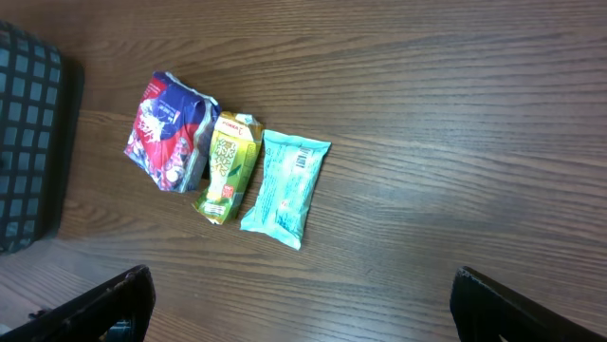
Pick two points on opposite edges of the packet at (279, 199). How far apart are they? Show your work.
True size ≈ 12.4 cm
Edge pixels: (269, 235), (298, 136)
Size in pixels = sqrt((298 - 269)^2 + (235 - 136)^2) = 103 px
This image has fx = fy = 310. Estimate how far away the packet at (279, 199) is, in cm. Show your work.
Depth = focal length * true size / size in pixels = 310 * 12.4 / 103 = 37.3 cm
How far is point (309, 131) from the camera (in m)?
0.383
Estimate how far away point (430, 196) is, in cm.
32.7
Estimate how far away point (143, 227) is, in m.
0.476
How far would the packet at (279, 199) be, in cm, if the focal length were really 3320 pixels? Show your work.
Depth = focal length * true size / size in pixels = 3320 * 12.4 / 103 = 399.7 cm
